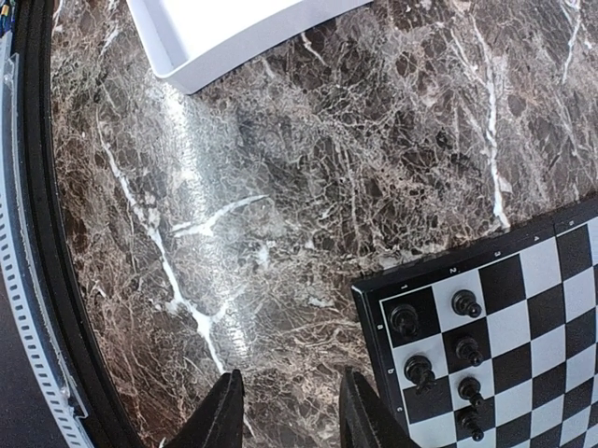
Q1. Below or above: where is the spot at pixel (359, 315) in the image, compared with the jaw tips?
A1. The spot at pixel (359, 315) appears above the jaw tips in the image.

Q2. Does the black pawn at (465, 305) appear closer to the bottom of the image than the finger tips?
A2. No.

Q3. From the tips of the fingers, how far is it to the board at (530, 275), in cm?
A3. The straight-line distance between the gripper tips and the board is 16.9 centimeters.

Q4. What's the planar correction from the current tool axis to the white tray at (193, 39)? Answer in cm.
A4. The sideways and vertical offset from the gripper's axis to the white tray at (193, 39) is 7.3 centimeters left and 12.4 centimeters up.

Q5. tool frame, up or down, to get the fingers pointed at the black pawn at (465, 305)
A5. To aim directly at the black pawn at (465, 305), the end effector must shift, in its own frame, down.

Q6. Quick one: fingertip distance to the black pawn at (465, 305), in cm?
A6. The black pawn at (465, 305) sits 11.9 centimeters from the gripper's fingertips.

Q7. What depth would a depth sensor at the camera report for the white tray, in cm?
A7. Relative to the camera, the white tray sits at a depth of 20.3 centimeters.

